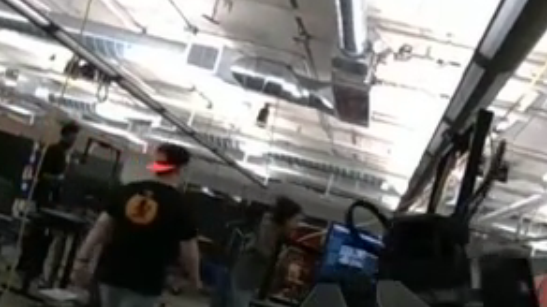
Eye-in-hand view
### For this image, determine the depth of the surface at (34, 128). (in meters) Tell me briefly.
About 5.65 m.

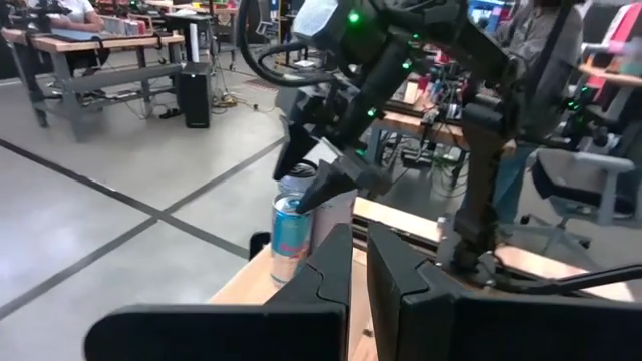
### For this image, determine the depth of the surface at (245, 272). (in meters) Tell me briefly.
About 0.48 m.

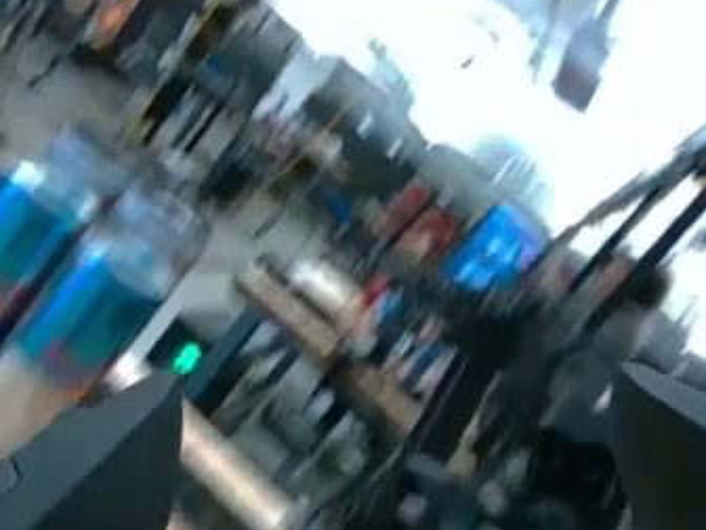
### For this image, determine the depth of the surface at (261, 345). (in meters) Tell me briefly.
About 2.10 m.

